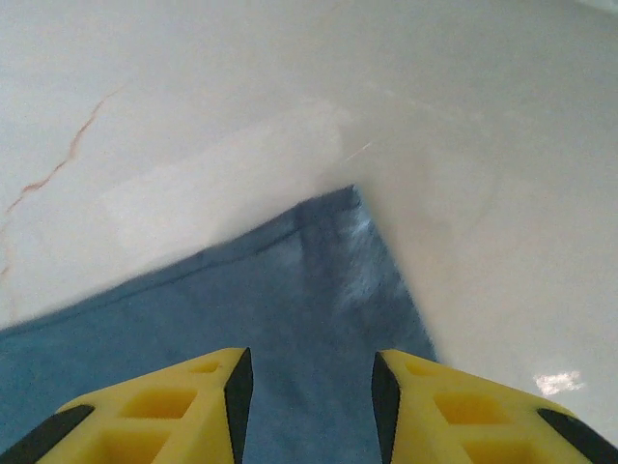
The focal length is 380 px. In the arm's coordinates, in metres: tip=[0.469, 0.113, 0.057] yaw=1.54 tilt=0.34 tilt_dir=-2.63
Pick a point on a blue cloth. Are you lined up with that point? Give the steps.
Blue cloth: pixel (307, 290)
Spot straight below the gripper: (331, 309)
Error right in the image ≈ -0.009 m
Error up in the image ≈ 0.007 m
Image right, in the arm's axes = (cos(yaw), sin(yaw)) = (cos(1.54), sin(1.54)) = (0.031, 1.000)
Image up, in the arm's axes = (-sin(yaw), cos(yaw)) = (-1.000, 0.031)
Move = error right × image right + error up × image up = -0.009 × (0.031, 1.000) + 0.007 × (-1.000, 0.031) = (-0.007, -0.009) m
Target = tip + move = (0.469, 0.113) + (-0.007, -0.009) = (0.462, 0.104) m
Length of the move = √((-0.007)² + (-0.009)²) = 0.011 m
Lined up (within 0.02 m)? 0.011 < 0.02, so yes
